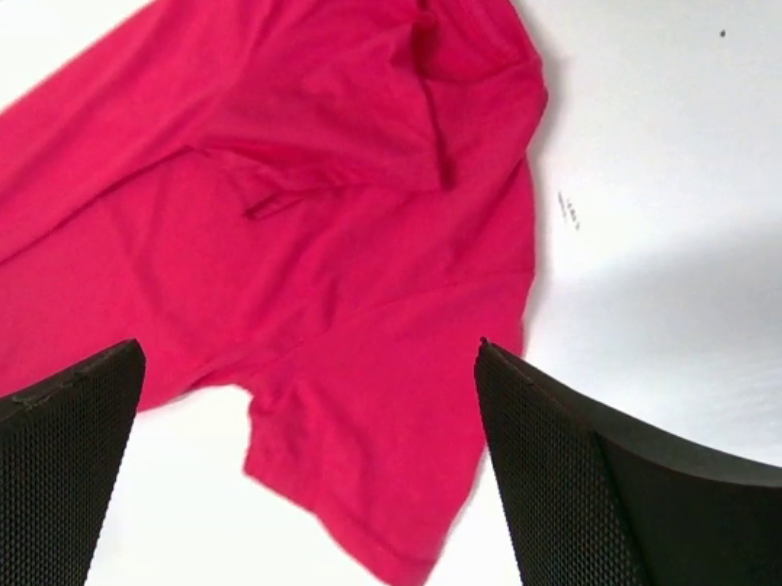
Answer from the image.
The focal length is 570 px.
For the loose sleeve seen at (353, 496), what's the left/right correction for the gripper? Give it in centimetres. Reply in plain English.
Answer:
The left/right displacement of the loose sleeve seen at (353, 496) relative to the tool tip is 2.0 cm to the right.
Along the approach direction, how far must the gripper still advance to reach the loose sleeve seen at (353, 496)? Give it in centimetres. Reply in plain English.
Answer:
In the pointing direction, the distance still to close between the jaws and the loose sleeve seen at (353, 496) is 4.3 cm.
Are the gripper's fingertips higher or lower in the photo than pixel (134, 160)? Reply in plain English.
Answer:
In the photo, the gripper's fingertips appear lower than pixel (134, 160).
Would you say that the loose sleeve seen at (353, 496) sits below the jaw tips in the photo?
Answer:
Yes.
